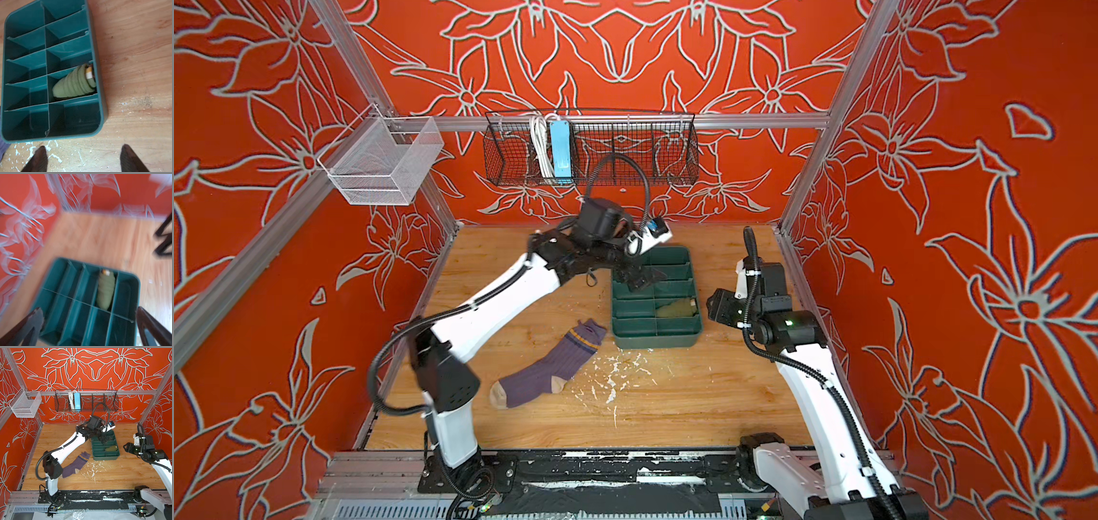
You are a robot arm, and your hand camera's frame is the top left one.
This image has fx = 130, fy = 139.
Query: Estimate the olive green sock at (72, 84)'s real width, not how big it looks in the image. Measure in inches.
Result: Approximately 1.9 in.
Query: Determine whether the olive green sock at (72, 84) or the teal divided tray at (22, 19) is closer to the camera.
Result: The olive green sock.
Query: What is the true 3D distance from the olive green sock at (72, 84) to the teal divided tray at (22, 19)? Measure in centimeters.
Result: Approximately 24.7 cm.
